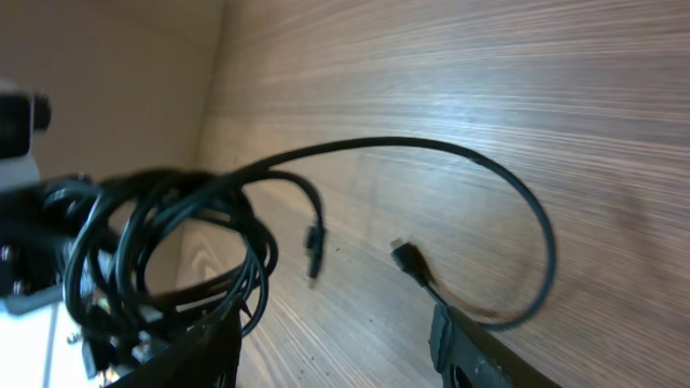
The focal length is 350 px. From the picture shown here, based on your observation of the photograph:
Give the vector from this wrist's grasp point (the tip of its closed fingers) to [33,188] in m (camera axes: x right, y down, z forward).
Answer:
(-0.179, -0.038, 0.107)

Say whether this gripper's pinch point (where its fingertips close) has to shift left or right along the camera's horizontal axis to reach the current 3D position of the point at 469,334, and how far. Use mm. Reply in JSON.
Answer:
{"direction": "right", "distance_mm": 28}

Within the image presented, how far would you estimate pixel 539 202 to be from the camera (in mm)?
254

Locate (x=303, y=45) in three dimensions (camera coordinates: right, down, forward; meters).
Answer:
(-0.058, -0.227, 0.537)

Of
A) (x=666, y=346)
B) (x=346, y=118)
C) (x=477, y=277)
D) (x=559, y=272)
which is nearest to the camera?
(x=666, y=346)

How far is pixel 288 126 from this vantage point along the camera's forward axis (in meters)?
0.549

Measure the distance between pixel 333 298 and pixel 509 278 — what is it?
21.9cm

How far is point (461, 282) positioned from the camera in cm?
29.6

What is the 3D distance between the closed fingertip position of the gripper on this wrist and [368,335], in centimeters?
30.4

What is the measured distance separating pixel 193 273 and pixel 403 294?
0.652m

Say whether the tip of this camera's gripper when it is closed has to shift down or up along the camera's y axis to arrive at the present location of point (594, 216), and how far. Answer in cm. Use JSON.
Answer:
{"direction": "up", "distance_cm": 2.0}

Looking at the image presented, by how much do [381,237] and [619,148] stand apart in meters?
0.218

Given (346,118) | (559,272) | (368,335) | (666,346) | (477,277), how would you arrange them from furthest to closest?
1. (346,118)
2. (368,335)
3. (477,277)
4. (559,272)
5. (666,346)

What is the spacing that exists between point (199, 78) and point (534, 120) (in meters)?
0.801

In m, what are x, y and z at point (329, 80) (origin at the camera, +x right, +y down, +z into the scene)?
(-0.016, -0.153, 0.474)

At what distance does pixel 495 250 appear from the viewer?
10.87 inches

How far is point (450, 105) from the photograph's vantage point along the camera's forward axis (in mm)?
321

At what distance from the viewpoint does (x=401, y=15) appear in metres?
0.380

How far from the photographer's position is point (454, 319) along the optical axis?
0.083 metres

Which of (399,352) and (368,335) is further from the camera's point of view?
(368,335)

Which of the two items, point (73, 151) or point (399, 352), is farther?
point (73, 151)

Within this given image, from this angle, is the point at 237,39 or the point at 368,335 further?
the point at 237,39

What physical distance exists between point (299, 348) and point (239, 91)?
0.512m

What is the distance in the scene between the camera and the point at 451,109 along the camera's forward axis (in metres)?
0.321

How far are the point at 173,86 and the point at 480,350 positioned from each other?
0.911 meters

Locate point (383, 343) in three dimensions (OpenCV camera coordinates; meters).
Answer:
(0.043, 0.154, 0.357)

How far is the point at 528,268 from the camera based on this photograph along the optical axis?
256 millimetres
